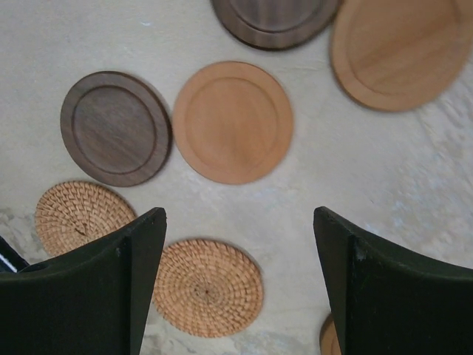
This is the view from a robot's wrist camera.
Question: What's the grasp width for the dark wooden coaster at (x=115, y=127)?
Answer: 0.089m

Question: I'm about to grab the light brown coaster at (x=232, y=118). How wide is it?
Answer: 0.089m

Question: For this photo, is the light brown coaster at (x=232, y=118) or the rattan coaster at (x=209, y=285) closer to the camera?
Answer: the light brown coaster

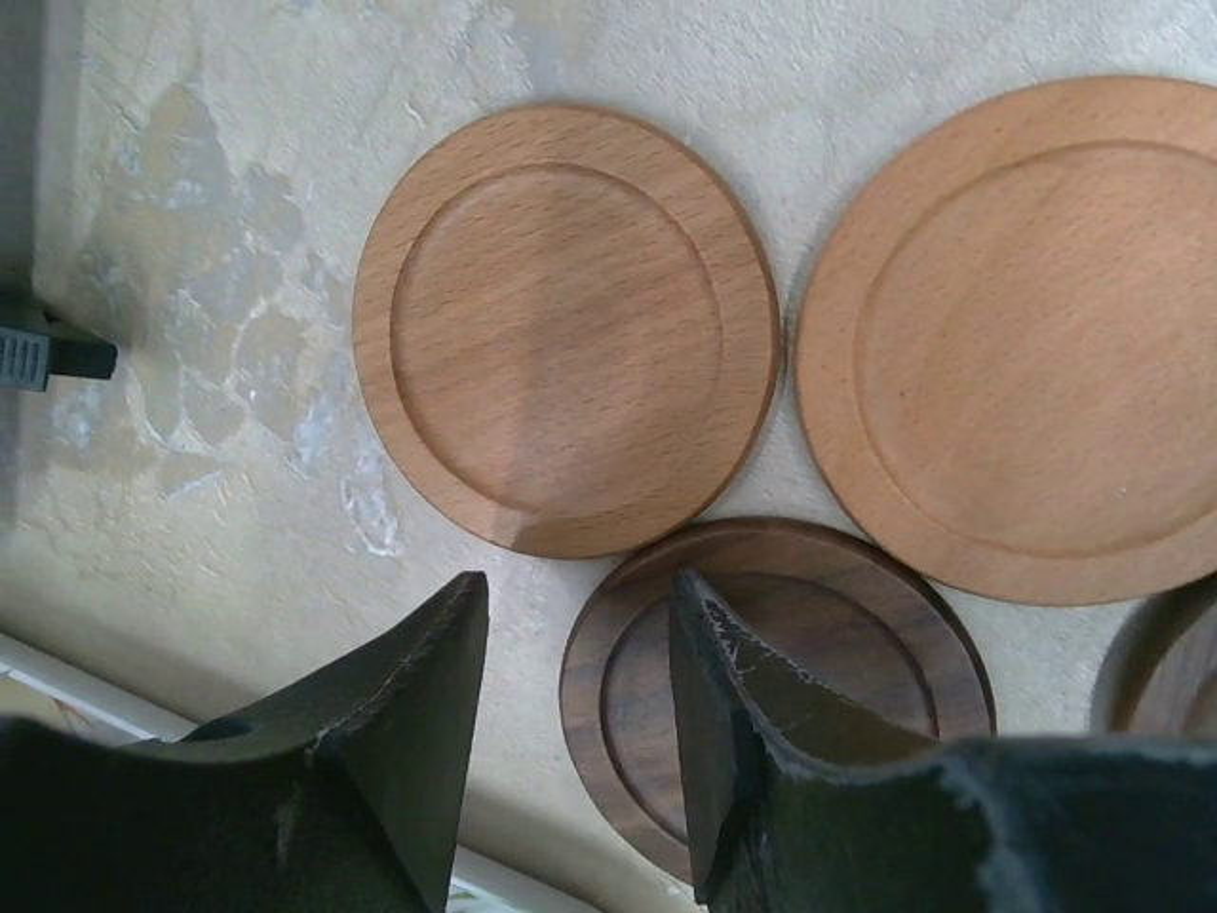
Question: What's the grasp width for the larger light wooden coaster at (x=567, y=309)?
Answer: 0.088m

